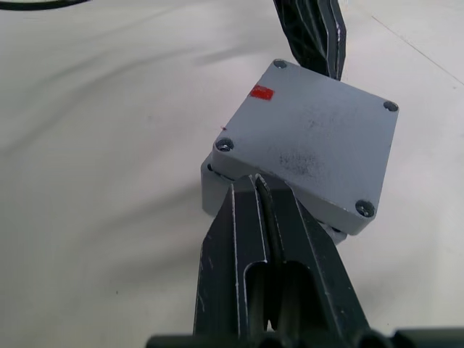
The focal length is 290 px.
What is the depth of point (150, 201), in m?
0.163
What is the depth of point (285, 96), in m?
0.130
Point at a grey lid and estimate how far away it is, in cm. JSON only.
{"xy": [312, 138], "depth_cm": 11.5}
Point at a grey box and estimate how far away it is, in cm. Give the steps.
Position in the image: (216, 185)
Endpoints: (222, 132), (385, 167)
Apparent size = √((385 − 222)² + (167 − 132)²) = 167 px
Actual size ≈ 6.5 cm
Distance = focal length × actual size / apparent size = 290 × 6.5 / 167 = 11.3 cm
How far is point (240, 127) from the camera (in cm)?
11.5
